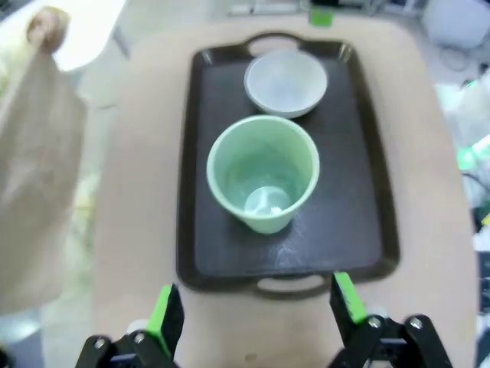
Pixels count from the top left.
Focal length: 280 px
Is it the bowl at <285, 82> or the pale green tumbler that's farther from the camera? Looks like the bowl.
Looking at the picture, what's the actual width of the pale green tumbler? The pale green tumbler: about 0.088 metres.
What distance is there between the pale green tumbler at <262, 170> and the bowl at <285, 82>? Straight line: 0.184 metres.
